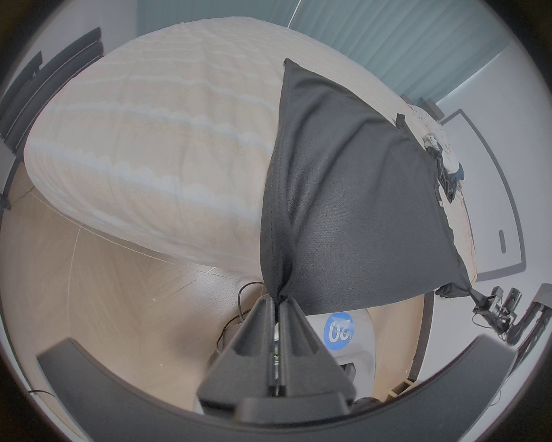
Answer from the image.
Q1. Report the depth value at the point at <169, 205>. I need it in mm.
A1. 113 millimeters

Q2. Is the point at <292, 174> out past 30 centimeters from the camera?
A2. no

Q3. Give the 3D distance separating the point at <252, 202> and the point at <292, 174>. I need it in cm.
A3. 4.8 centimeters

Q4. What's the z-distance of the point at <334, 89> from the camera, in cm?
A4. 23.4 centimeters

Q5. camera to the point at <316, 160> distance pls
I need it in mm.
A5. 151 millimeters

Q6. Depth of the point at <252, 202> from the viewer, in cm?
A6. 12.7 centimeters

